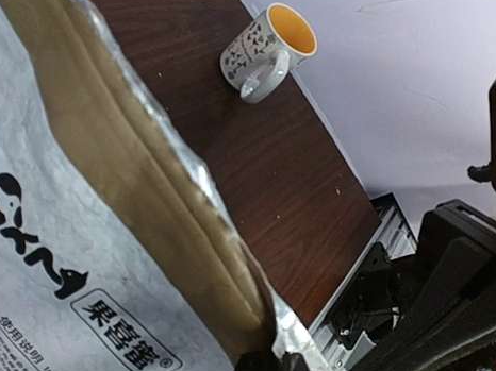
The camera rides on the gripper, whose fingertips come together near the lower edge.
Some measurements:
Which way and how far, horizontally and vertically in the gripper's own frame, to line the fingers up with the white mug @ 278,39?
Right 0.3 in, then up 3.0 in.

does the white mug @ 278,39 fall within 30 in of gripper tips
Yep.

